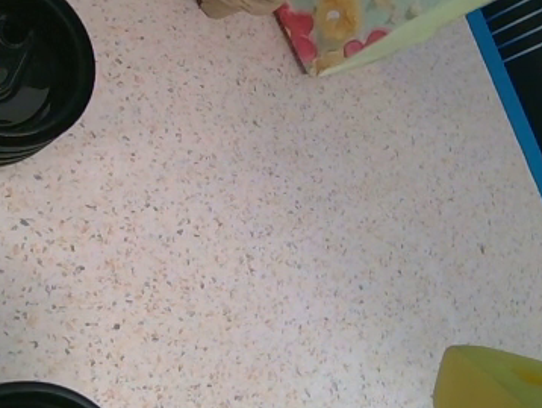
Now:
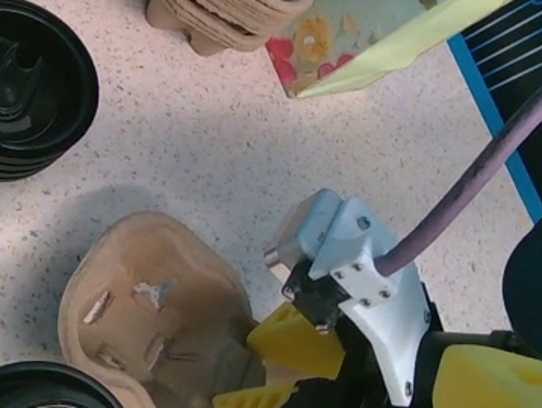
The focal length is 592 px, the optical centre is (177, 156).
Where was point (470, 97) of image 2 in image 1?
[484, 69]
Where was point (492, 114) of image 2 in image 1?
[506, 87]
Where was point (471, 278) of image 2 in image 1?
[480, 260]
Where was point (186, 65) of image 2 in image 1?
[190, 36]
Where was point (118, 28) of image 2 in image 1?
out of view
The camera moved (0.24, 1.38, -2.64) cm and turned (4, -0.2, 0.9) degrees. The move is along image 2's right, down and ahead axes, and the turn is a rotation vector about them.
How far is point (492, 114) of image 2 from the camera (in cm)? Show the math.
In image 1: (506, 87)
Lens distortion: small
Without the rotation = (506, 87) rotated by (-4, 0.2, -0.9) degrees = (506, 123)
Parallax in x = 506 - 492 = 14 px
Pixels from centre = 506 - 177 = 329 px
Depth = (focal length * move right - pixels from centre * move ahead) / parallax = (592 * 0.24 - 329 * (-2.64)) / 14 = (142.08 - (-868.56)) / 14 = 1010.64 / 14 = 72.2 cm
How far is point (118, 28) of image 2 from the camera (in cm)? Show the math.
In image 1: out of view, so can't triangulate
Estimated depth ≈ 42.4 cm
